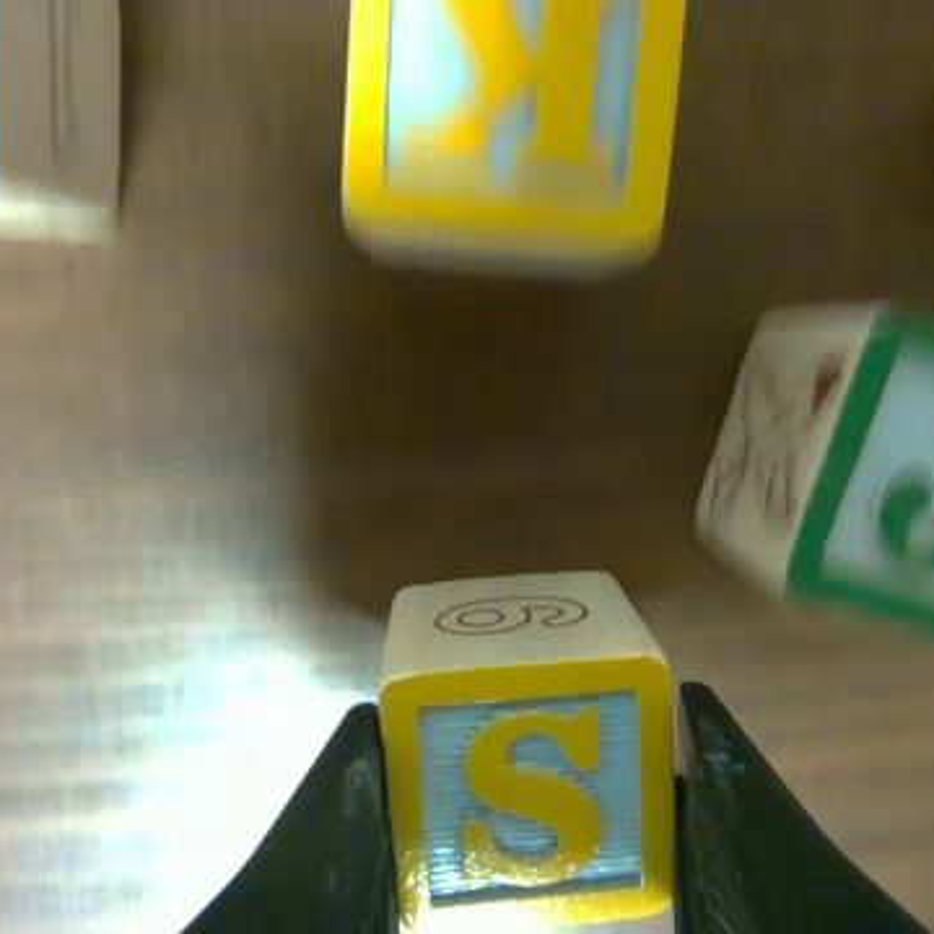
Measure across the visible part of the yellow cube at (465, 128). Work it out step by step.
Physical size: about 2.9 cm
Edge pixels: (346, 123), (670, 138)
Apparent size = sqrt((670 - 346)^2 + (138 - 123)^2) = 324 px
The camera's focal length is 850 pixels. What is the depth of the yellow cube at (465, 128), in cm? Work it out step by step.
Distance from the camera = focal length * physical size / apparent size = 850 * 2.9 / 324 = 7.6 cm
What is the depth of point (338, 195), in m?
0.105
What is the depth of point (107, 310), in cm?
10.5
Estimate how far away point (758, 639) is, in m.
0.119
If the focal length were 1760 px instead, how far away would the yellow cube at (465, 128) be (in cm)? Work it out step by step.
Distance from the camera = focal length * physical size / apparent size = 1760 * 2.9 / 324 = 15.8 cm
